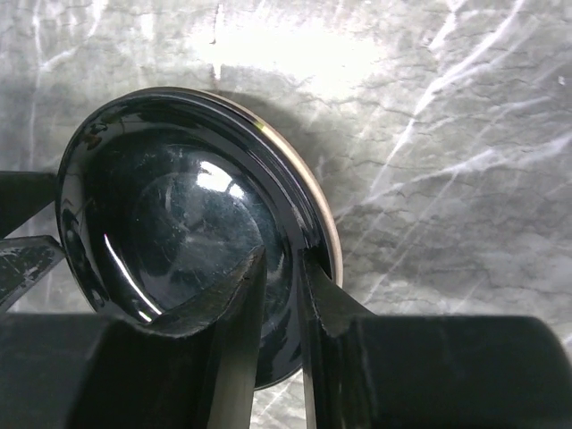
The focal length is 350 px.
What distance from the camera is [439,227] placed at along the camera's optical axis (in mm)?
149

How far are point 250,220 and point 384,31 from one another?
0.312 ft

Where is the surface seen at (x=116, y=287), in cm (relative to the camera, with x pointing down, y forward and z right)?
(4.3, 19.9, -10.1)

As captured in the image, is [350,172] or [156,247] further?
[156,247]

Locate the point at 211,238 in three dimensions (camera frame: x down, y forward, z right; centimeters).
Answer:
(1.3, 17.5, -4.0)

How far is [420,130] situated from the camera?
13.9cm

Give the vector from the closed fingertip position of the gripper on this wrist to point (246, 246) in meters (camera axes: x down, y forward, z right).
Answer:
(-0.002, 0.020, -0.017)

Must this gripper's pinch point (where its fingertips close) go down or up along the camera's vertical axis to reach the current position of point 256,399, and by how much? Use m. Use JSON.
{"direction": "down", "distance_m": 0.101}

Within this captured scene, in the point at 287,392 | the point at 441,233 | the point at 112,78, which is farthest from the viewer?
the point at 287,392

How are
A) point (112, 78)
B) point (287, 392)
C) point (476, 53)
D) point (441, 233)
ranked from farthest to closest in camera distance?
1. point (287, 392)
2. point (112, 78)
3. point (441, 233)
4. point (476, 53)

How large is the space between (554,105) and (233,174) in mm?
125

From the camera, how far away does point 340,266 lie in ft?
0.487

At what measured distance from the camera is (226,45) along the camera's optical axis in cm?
15.3

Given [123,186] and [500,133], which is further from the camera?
[123,186]

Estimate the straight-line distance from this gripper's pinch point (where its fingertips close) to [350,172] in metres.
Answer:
0.048

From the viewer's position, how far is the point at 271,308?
171 mm

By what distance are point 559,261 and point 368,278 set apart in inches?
3.02

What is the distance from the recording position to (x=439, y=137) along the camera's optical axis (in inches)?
5.41

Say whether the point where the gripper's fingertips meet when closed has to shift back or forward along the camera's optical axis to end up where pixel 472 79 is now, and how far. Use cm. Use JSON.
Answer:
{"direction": "back", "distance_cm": 2.2}

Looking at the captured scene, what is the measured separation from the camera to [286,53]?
146mm

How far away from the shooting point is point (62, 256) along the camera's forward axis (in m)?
0.161

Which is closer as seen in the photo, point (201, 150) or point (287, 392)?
point (201, 150)

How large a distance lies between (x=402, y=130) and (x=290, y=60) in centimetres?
5.5

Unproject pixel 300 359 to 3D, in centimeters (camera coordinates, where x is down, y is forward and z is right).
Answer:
(6.7, 15.9, 0.4)

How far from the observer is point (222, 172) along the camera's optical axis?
6.27 inches

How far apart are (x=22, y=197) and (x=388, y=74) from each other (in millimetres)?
210

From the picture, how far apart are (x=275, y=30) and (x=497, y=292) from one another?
5.73 inches
